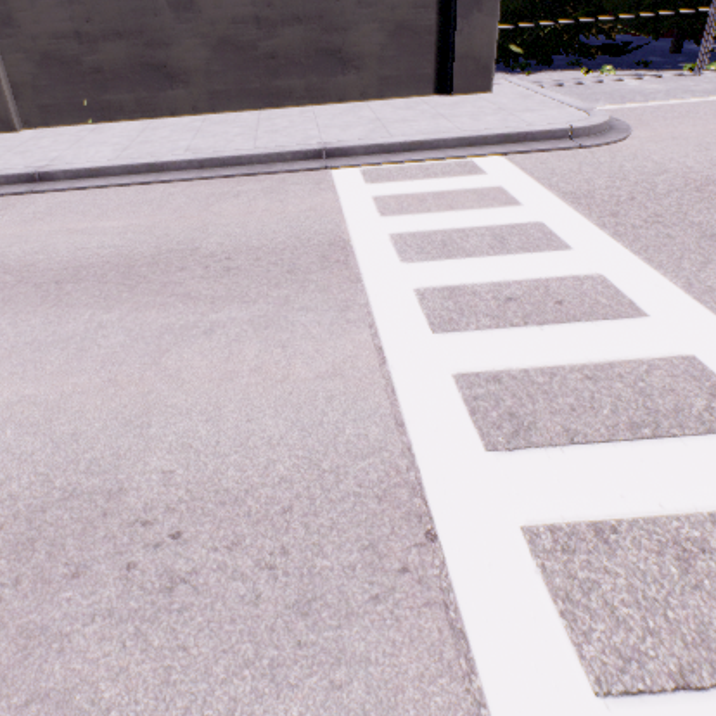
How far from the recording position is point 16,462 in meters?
3.68

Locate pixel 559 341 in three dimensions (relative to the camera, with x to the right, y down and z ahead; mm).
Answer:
(1626, -171, 4795)

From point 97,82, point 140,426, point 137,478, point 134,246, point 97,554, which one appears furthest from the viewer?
point 97,82

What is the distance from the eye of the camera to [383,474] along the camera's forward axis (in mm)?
3627

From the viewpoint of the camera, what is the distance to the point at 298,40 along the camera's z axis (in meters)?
11.5

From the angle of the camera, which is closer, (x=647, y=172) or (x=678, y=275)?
(x=678, y=275)

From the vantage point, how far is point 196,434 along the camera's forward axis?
12.8ft

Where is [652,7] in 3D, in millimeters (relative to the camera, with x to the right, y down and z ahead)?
(7941, -9574, 14946)

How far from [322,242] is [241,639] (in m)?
4.64

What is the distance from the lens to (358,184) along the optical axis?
27.2 ft

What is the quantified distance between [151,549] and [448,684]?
1.67m

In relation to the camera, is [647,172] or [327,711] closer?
[327,711]

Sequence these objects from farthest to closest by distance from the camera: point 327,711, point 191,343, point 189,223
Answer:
point 189,223 > point 191,343 > point 327,711

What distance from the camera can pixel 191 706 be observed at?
2556 millimetres

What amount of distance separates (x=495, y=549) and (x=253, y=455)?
1.57 metres

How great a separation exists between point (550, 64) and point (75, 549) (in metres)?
17.9

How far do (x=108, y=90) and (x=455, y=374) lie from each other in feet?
37.4

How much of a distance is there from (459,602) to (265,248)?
15.1ft

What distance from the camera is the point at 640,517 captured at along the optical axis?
3.39 meters

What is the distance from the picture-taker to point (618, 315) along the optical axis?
5.11 meters

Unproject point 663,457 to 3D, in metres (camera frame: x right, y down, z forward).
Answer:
(1.85, 0.58, 3.76)

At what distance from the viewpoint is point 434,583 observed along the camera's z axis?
3.05 metres

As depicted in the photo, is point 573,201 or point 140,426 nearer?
point 140,426
